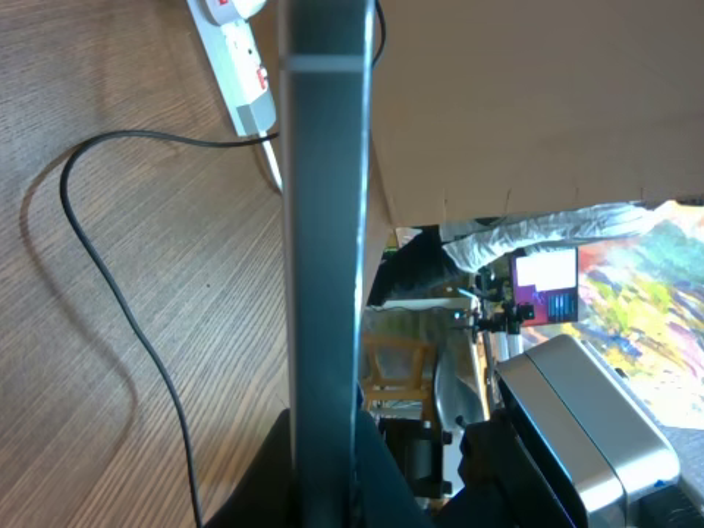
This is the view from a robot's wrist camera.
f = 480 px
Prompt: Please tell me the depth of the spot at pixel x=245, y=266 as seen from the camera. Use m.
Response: 0.461

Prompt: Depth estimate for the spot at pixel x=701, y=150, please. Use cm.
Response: 75.4

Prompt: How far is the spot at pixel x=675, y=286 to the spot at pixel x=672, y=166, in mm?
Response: 2145

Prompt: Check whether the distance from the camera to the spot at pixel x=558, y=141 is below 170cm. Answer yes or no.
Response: yes

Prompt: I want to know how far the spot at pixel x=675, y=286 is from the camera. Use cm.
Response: 255.1

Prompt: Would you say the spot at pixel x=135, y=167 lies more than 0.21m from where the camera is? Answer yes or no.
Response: yes

